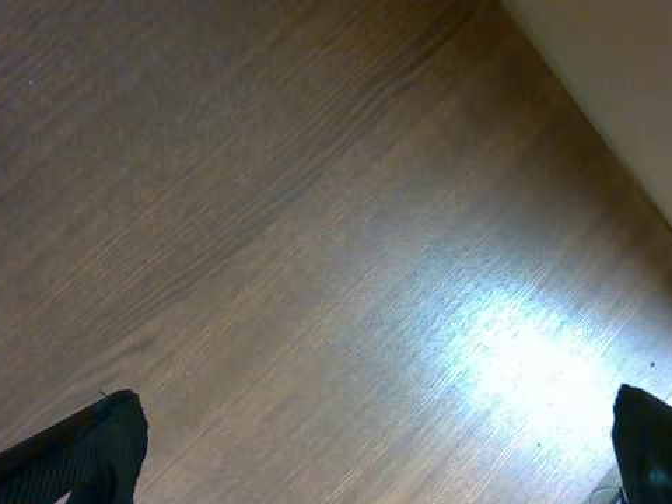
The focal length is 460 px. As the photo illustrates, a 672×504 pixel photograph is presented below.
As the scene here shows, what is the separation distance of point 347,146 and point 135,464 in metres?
0.292

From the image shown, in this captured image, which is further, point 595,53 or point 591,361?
point 591,361

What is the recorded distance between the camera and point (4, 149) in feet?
1.006

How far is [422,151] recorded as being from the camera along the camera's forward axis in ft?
1.176

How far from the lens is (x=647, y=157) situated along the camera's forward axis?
0.364m

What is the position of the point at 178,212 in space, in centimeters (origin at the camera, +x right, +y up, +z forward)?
(-11.1, 2.8, 32.8)

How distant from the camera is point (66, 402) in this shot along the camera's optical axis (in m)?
0.323

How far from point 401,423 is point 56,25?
1.247 feet

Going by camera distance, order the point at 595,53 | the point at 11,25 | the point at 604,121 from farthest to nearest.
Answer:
the point at 604,121 → the point at 595,53 → the point at 11,25

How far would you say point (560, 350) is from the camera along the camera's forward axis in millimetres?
394

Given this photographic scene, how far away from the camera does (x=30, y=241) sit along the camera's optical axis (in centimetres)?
31.3

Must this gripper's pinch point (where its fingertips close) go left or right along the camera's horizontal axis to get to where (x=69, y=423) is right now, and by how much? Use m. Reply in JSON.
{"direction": "left", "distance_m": 0.050}

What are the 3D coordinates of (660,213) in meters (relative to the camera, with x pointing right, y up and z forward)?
(0.301, 0.036, 0.402)

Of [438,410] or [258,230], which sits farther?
[438,410]

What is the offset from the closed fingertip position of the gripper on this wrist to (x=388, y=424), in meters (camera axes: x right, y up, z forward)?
(0.038, -0.106, 0.273)

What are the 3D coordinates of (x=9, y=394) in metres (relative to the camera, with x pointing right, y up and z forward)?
(-0.219, -0.096, 0.316)

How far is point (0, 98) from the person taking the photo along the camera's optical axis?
11.98 inches

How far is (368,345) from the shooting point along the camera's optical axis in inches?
14.20

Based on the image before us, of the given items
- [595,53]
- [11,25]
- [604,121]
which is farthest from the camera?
[604,121]

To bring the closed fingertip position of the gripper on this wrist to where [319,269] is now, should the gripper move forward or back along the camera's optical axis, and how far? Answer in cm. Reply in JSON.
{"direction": "forward", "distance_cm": 25.5}

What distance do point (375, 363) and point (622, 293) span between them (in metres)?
0.240

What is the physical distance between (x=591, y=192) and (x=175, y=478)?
1.350 feet

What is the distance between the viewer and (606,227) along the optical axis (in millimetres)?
394

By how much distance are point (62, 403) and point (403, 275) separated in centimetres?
26.1

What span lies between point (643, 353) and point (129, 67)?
1.619ft

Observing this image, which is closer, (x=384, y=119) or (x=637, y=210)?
(x=384, y=119)

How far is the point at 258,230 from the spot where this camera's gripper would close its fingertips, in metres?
0.257
